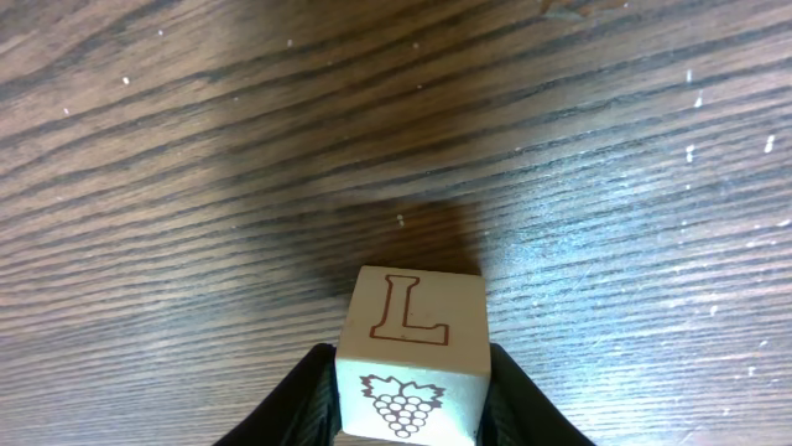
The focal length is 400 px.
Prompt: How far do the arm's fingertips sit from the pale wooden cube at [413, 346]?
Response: 0.6 inches

